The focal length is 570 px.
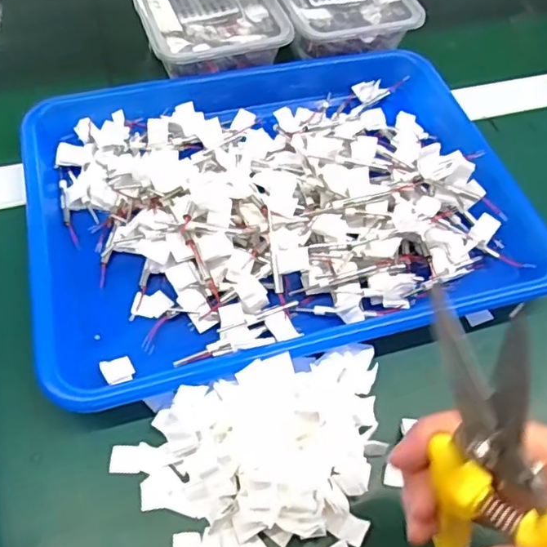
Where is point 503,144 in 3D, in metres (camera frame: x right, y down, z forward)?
(0.194, -0.109, 0.474)

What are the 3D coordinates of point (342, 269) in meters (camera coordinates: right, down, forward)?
(0.044, -0.003, 0.365)

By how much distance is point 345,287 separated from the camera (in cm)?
36.6

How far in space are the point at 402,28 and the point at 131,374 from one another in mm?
355

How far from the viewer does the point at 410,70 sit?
477mm

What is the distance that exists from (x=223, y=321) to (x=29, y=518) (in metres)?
0.143

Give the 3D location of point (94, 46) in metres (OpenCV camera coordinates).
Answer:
(-0.167, -0.212, 0.515)

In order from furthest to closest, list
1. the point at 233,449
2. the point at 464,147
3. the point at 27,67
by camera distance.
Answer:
1. the point at 27,67
2. the point at 464,147
3. the point at 233,449

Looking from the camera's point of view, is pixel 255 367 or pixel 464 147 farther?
pixel 464 147

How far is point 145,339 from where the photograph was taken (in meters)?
0.345

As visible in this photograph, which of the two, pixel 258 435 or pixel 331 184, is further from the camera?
pixel 331 184

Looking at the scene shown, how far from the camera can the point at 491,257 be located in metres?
0.395

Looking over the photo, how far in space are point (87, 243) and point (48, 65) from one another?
0.754 ft

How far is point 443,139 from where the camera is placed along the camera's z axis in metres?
0.460

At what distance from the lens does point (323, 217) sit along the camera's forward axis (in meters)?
0.374

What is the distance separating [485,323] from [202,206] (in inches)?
7.88

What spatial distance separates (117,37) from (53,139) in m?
0.160

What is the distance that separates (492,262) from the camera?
1.297 feet

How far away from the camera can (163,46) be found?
1.396 ft

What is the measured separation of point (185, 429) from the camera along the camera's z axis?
30.7 cm

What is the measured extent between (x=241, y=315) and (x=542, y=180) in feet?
0.888

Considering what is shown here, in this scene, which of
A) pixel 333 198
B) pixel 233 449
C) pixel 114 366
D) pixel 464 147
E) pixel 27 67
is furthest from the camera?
pixel 27 67
